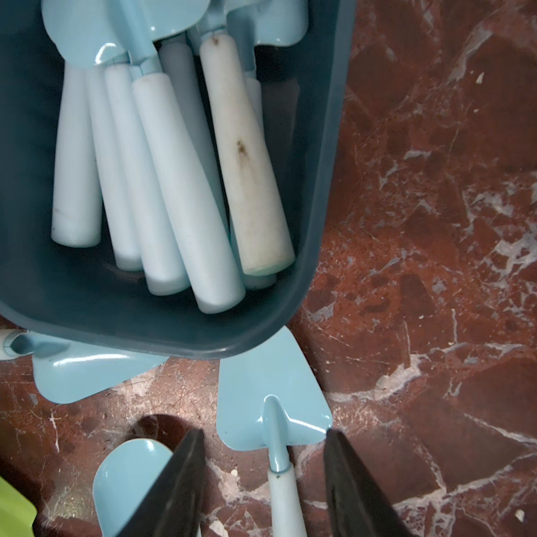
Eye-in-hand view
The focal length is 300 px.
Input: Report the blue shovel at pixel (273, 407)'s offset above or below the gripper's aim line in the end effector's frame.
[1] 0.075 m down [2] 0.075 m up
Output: [1]
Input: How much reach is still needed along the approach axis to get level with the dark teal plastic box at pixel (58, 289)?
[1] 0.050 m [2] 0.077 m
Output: [2]
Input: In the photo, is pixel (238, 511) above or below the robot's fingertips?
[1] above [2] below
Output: [2]
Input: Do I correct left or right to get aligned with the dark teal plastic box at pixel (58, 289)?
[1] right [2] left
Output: [2]
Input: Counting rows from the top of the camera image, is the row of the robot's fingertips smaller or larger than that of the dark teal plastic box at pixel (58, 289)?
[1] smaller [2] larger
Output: [2]
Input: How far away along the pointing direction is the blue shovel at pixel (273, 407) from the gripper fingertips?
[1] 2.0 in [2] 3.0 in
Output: [2]
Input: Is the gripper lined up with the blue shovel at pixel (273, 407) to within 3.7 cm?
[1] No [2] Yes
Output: [1]
